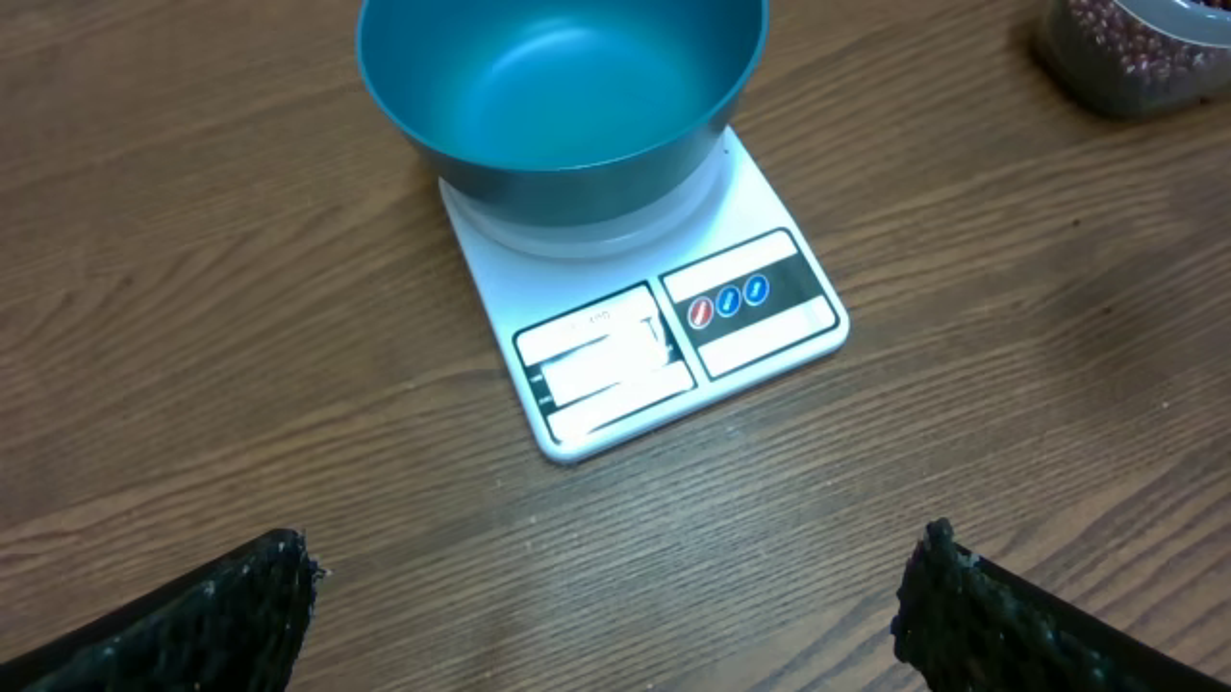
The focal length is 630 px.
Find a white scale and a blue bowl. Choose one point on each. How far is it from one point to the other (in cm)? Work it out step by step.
White scale: at (660, 306), depth ≈ 28.7 cm
Blue bowl: at (558, 98), depth ≈ 31.3 cm
Difference in the image plane ≈ 11.7 cm
Depth difference = 31.3 - 28.7 = 2.6 cm
Total distance = √(difference in the image plane² + depth difference²) = √(11.7² + 2.6²) = 12.0 cm
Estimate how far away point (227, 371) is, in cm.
30.5
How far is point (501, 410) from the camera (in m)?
0.29
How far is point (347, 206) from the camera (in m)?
0.34
